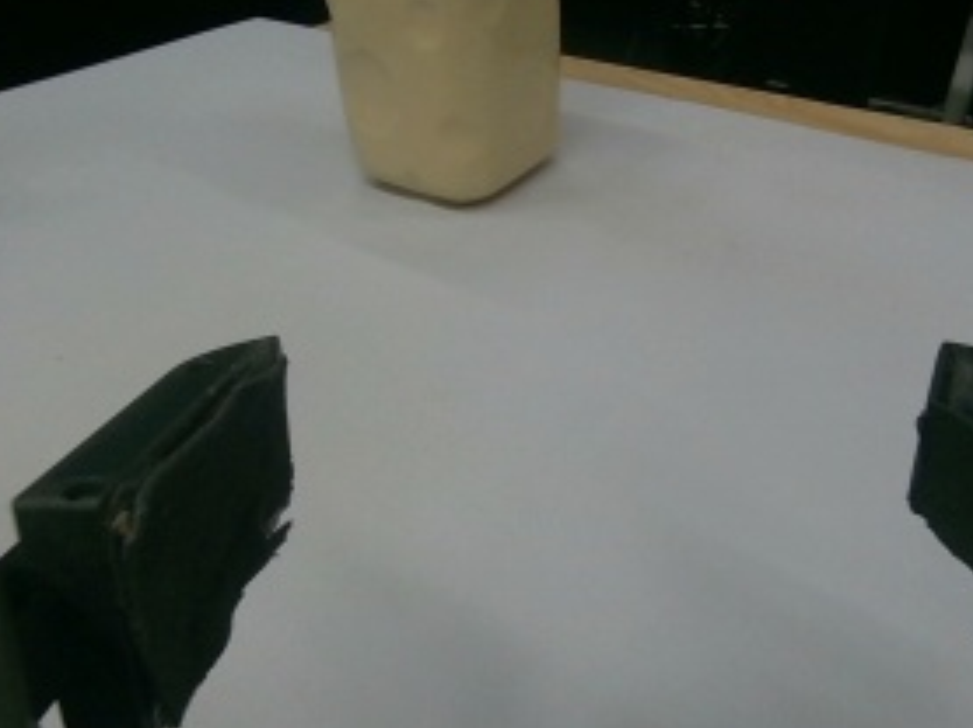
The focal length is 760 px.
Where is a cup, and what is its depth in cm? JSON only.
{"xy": [446, 8], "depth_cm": 29.2}
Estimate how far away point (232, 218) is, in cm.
35.3
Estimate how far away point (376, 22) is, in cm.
30.9
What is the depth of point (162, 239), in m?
0.339
